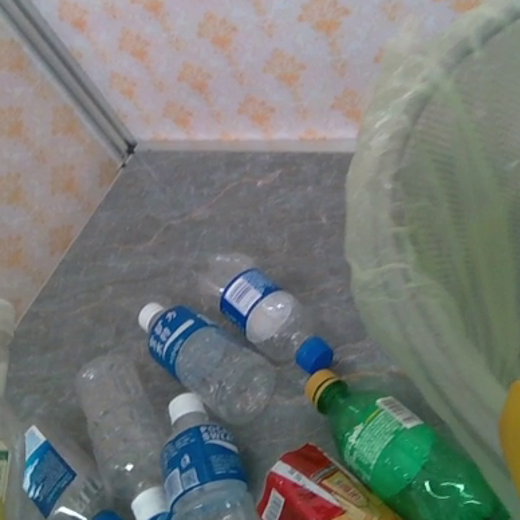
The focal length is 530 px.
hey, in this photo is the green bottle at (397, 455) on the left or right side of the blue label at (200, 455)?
right
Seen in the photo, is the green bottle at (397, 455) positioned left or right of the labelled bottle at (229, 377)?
right
